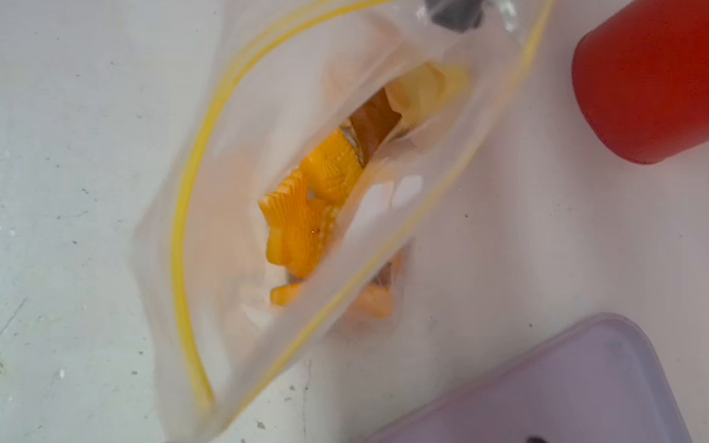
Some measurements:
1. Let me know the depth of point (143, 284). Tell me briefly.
From where the picture was taken, point (143, 284) is about 23.0 centimeters away.
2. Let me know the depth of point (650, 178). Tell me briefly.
From where the picture was taken, point (650, 178) is about 37.5 centimeters away.
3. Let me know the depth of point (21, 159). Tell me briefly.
From where the picture was taken, point (21, 159) is about 22.2 centimeters away.
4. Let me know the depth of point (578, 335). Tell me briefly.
From where the picture was taken, point (578, 335) is about 31.6 centimeters away.
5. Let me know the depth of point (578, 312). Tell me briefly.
From where the picture was taken, point (578, 312) is about 32.1 centimeters away.
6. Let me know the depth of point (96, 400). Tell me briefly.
From where the picture was taken, point (96, 400) is about 21.6 centimeters away.
